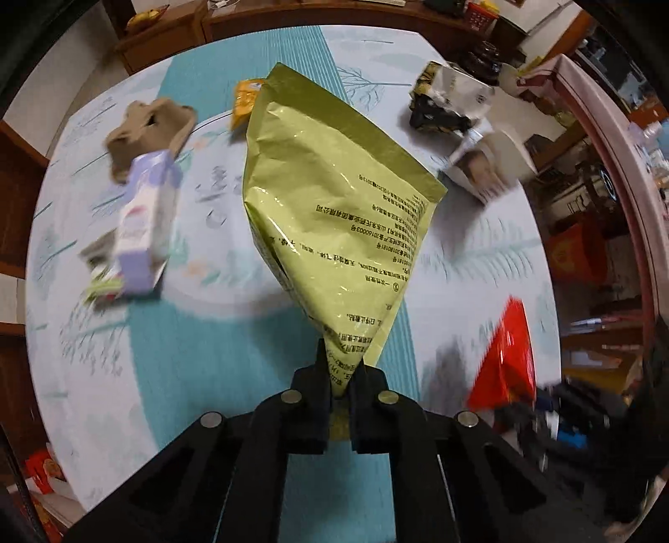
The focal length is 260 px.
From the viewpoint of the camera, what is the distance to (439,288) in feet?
0.604

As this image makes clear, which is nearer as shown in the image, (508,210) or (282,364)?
(282,364)

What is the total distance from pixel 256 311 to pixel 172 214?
112mm

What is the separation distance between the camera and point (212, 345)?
6.51 inches

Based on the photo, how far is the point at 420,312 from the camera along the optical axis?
18.0cm

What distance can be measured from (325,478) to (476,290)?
191mm

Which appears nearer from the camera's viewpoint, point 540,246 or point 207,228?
point 207,228

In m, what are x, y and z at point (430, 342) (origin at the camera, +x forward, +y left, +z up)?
(0.177, -0.071, -0.044)

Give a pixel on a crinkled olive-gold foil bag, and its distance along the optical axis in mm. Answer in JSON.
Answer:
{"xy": [335, 201], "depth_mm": 88}

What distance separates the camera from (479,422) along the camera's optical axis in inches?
2.24

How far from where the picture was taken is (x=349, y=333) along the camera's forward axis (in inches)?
3.41

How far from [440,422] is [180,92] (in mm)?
372

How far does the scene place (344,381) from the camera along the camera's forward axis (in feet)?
0.284

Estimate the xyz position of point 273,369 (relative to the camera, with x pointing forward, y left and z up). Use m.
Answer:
(0.166, 0.041, -0.059)

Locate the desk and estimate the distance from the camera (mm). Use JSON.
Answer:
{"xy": [201, 368], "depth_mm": 162}

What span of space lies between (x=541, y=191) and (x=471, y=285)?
1.336 m

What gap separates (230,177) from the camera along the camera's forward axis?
0.613 feet

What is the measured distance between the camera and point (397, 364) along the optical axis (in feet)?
0.567

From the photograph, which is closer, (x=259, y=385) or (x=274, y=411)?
(x=274, y=411)
